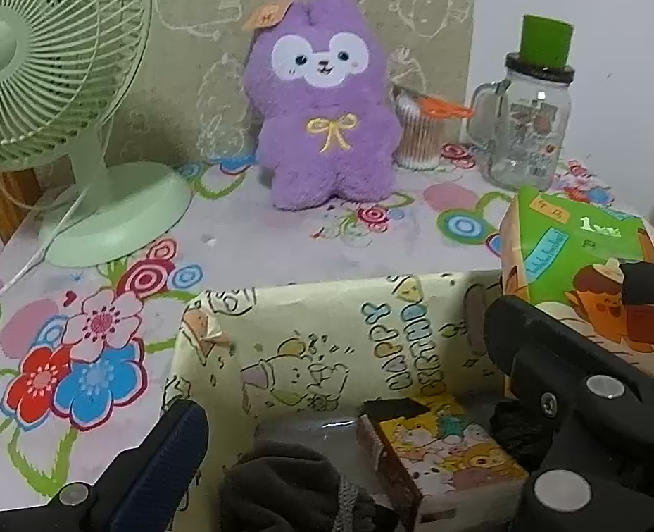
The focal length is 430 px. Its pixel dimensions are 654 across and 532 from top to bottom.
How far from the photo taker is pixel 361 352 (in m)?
0.185

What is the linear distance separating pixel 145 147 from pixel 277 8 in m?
0.227

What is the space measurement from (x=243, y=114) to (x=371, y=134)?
177mm

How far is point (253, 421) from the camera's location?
205mm

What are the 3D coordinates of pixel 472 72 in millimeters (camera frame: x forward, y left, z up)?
(471, -171, 239)

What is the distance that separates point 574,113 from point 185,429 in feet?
2.037

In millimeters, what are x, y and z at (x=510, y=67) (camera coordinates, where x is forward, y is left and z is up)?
(364, -173, 196)

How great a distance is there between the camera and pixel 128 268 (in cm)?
34.5

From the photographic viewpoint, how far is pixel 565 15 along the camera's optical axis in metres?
0.425

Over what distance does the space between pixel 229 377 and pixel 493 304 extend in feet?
0.395

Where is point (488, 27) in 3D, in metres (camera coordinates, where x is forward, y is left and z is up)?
(0.436, -0.184, 0.288)

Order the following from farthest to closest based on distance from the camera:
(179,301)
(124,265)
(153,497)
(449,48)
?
(449,48) → (124,265) → (179,301) → (153,497)

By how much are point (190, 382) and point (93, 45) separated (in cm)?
23.2

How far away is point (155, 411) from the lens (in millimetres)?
237

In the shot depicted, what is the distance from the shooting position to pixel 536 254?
11.6 centimetres

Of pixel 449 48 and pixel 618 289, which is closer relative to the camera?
pixel 618 289

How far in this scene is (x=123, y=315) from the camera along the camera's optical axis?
301 mm

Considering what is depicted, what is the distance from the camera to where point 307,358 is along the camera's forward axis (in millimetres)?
184

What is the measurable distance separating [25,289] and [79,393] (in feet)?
0.497

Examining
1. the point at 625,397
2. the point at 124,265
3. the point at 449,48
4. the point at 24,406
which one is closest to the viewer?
the point at 625,397

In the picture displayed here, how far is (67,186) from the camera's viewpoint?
18.78 inches

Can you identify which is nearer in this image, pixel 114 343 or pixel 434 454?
pixel 434 454

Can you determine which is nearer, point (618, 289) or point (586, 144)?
point (618, 289)
